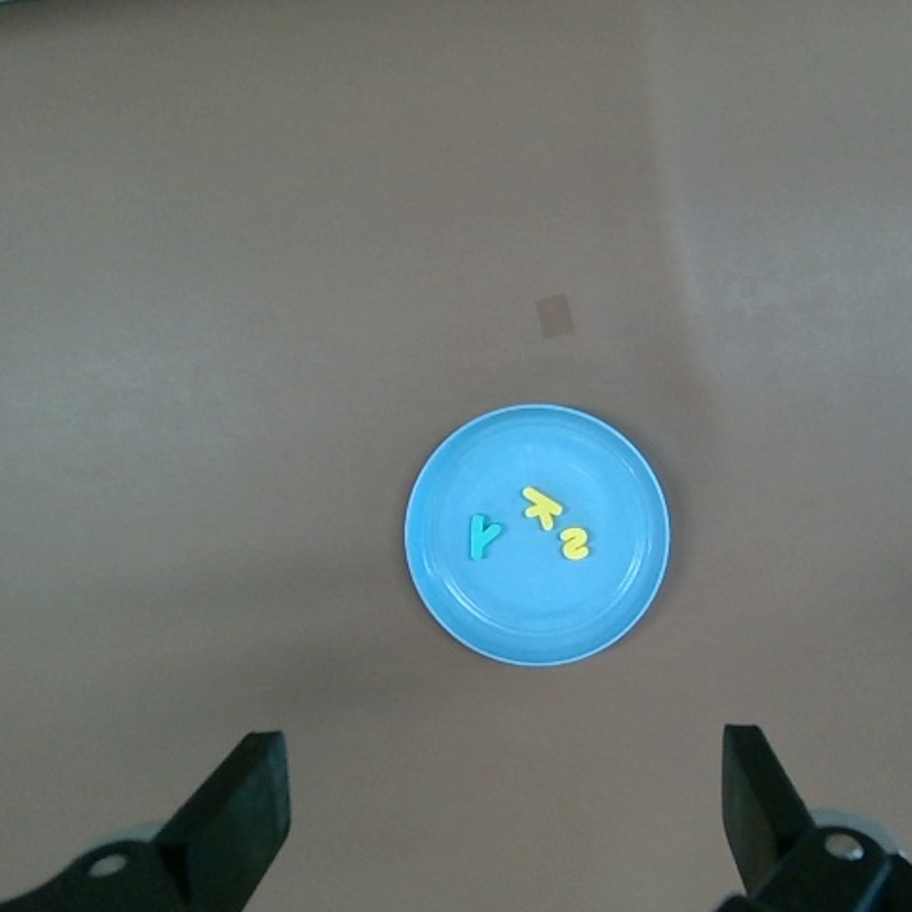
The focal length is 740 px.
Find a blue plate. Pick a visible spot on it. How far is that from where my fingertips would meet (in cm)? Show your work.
Where the fingertips would meet: pixel (508, 742), depth ≈ 16.4 cm
Blue plate: pixel (441, 570), depth ≈ 56.7 cm
Forward = object depth - fingertip depth = 56.7 - 16.4 = 40.3 cm
Right of the fingertips ≈ -7.7 cm
Down from the fingertips ≈ 2.0 cm
Straight-line distance = √(forward² + right² + down²) = √(40.3² + (-7.7)² + 2.0²) = 41.1 cm
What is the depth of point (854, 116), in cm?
55.0
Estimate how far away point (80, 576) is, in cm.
58.4
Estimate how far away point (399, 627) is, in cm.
58.1
